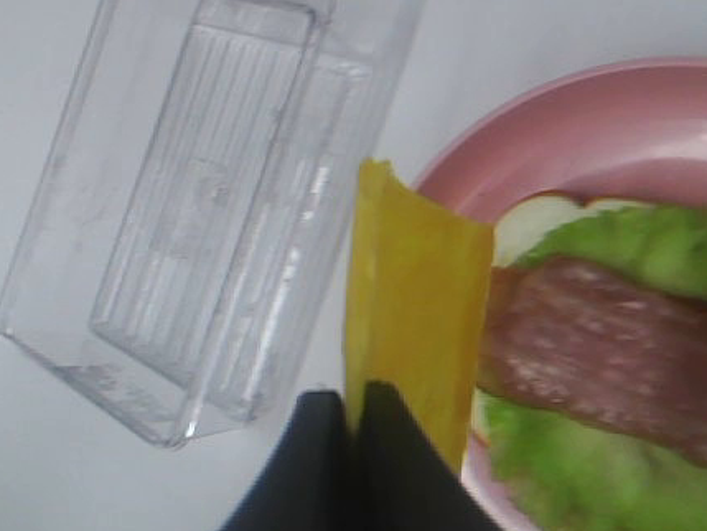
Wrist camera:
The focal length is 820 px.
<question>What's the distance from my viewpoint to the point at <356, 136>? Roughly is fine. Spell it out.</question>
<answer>thirty-five centimetres</answer>
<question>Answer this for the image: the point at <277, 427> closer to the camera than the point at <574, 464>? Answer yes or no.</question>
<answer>no</answer>
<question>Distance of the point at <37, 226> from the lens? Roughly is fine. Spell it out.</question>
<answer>forty centimetres</answer>
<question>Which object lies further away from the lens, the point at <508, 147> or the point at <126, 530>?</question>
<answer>the point at <126, 530></answer>
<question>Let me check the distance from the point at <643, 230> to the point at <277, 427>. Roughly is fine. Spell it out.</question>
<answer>seventeen centimetres</answer>
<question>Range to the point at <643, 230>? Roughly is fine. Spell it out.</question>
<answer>twenty-five centimetres</answer>
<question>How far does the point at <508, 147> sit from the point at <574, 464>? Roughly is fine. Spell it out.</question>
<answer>eleven centimetres</answer>
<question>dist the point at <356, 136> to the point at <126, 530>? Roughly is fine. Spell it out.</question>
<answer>twenty-one centimetres</answer>
